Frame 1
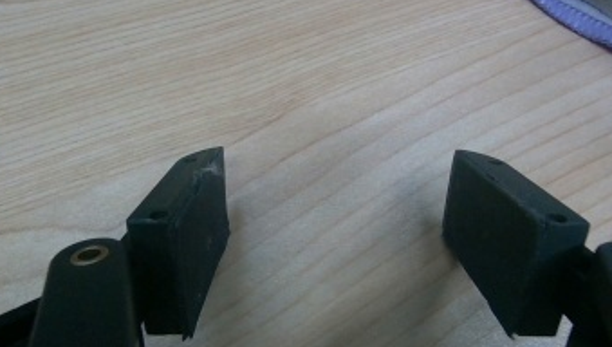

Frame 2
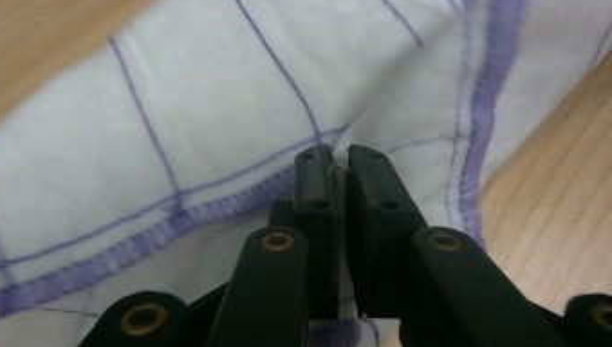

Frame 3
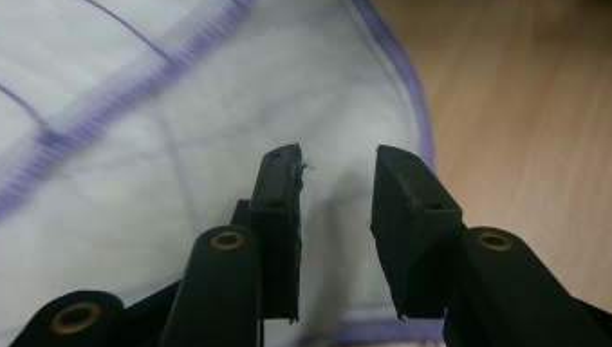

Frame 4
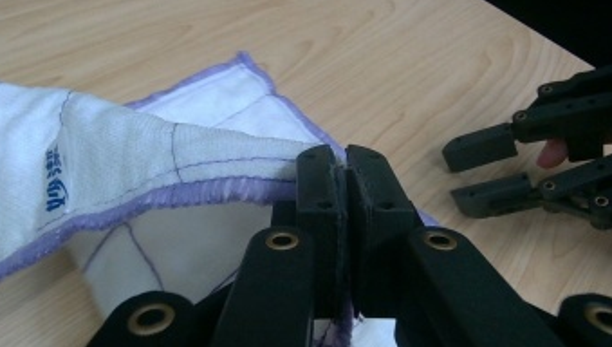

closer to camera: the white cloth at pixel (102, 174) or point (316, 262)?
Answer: point (316, 262)
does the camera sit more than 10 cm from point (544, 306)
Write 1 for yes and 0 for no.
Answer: 1
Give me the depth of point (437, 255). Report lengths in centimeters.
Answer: 6.7
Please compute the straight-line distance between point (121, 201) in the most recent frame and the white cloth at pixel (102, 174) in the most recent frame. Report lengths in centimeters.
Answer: 1.3
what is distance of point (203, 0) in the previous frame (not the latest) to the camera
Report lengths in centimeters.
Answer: 17.8
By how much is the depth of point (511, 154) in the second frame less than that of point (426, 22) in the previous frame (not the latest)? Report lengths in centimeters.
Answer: 4.5
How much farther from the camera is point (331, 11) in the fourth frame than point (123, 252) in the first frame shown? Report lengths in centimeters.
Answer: 26.9
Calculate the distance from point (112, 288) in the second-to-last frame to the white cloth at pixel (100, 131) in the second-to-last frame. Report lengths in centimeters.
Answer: 6.1
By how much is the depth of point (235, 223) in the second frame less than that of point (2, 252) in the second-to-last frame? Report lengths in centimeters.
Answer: 2.1
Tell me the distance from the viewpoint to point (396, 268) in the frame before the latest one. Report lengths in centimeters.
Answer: 8.3
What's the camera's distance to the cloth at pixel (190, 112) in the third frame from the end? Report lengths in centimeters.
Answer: 12.7
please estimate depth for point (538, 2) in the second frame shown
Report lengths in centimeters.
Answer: 13.7
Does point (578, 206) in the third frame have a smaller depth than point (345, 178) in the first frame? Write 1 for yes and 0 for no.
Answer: 0
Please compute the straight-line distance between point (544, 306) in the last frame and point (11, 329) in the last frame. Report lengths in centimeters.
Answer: 25.2
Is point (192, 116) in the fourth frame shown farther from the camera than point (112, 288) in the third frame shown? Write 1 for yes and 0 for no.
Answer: 1
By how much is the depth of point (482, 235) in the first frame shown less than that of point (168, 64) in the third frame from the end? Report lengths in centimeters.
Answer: 6.8
